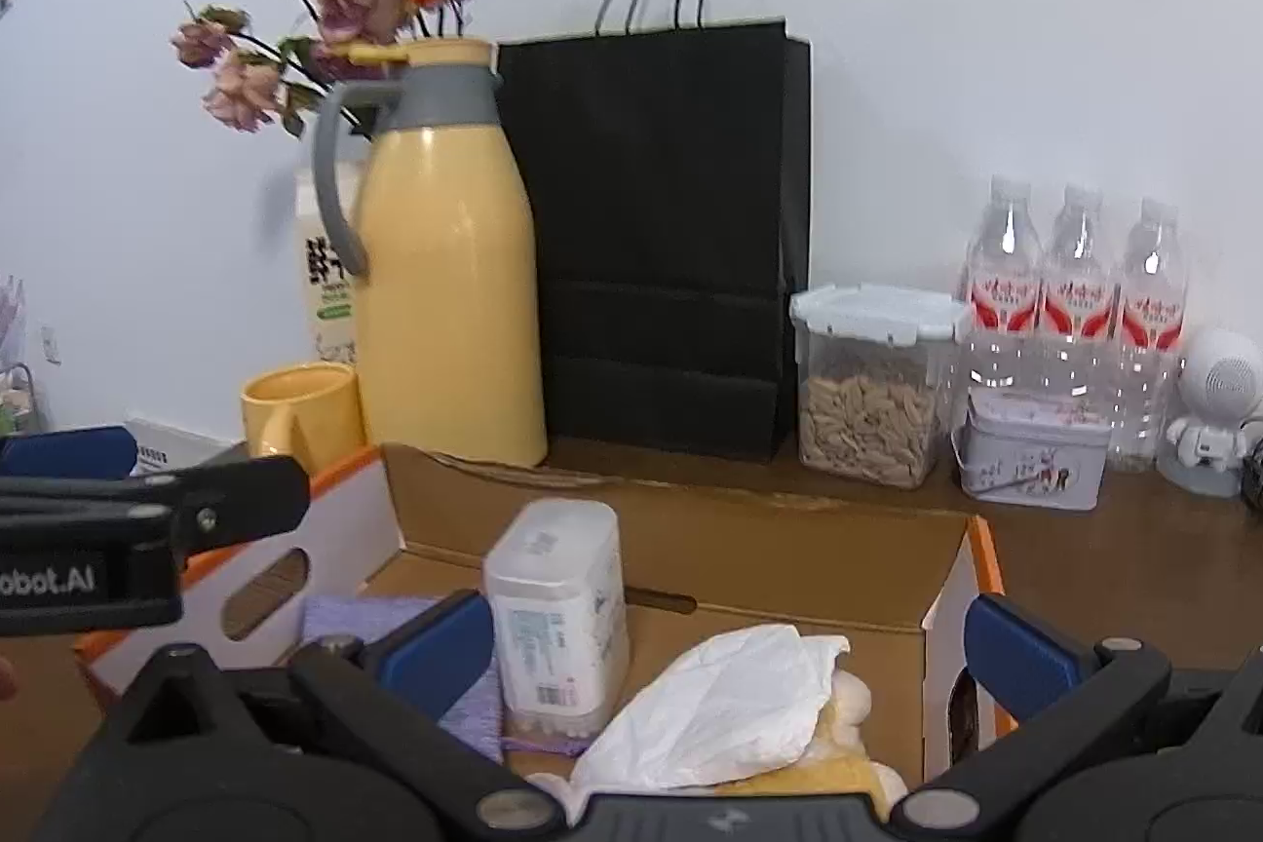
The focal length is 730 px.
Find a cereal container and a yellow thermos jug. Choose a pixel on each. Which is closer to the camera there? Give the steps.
Cereal container: at (878, 353), depth ≈ 49.5 cm
Yellow thermos jug: at (440, 248), depth ≈ 43.9 cm
Depths: 43.9 < 49.5
Closer to the camera: yellow thermos jug
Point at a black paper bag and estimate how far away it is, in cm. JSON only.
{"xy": [662, 151], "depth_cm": 51.4}
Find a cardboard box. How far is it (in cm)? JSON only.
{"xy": [397, 520], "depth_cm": 40.4}
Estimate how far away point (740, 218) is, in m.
0.510
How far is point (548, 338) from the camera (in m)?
0.589
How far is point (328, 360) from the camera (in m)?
0.572
